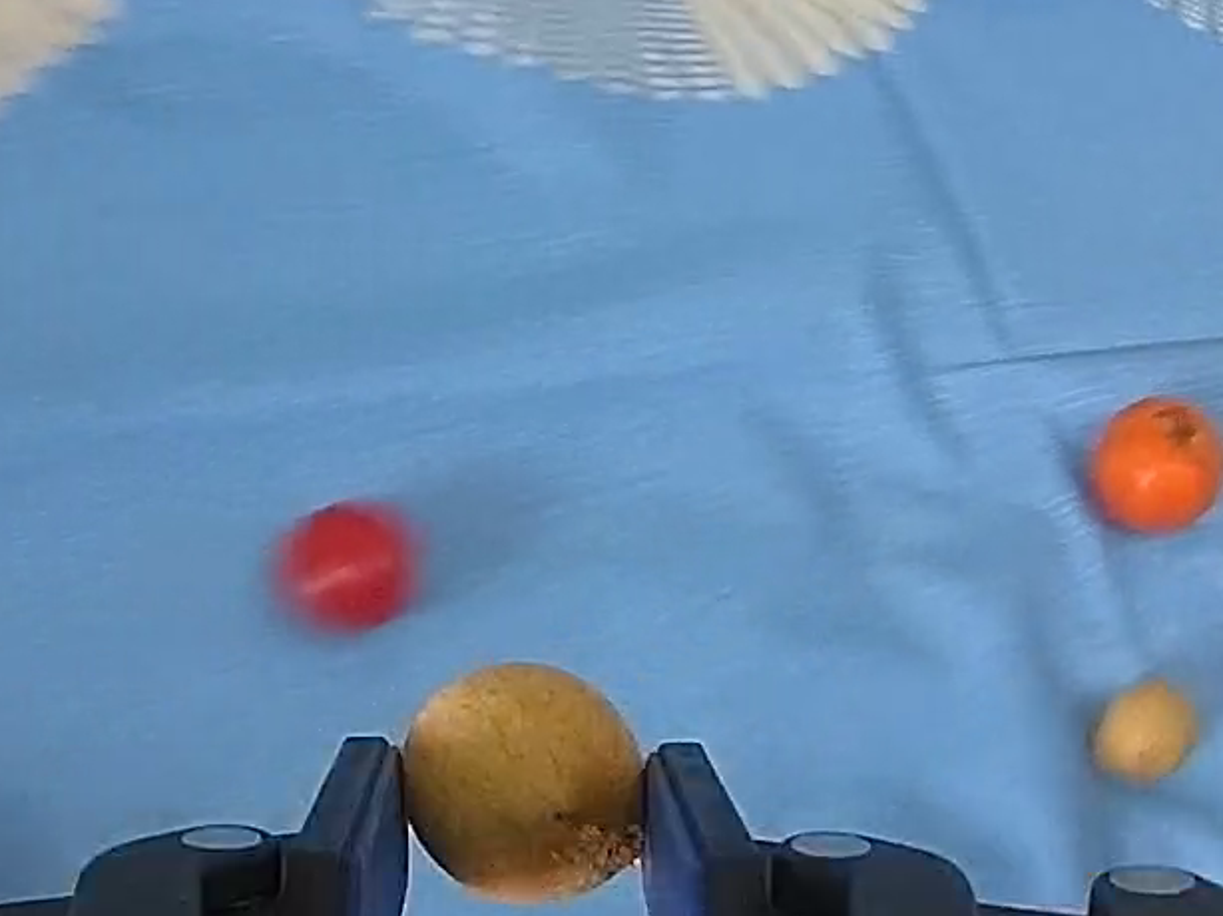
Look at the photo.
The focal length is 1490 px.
(1) For an observer way out past the round yellow-brown fruit seen at (520, 777) and the red fruit seen at (341, 568), facing the camera, which would be the background object, the round yellow-brown fruit seen at (520, 777) or the red fruit seen at (341, 568)?
Solution: the round yellow-brown fruit
(2) Where would you grab the red fruit seen at (341, 568), its right or left side, to pull it in toward the middle of the image?
Solution: right
(3) If a sonar at the camera pinged, whose echo would come back last, the red fruit seen at (341, 568) or the round yellow-brown fruit seen at (520, 777)?
Solution: the red fruit
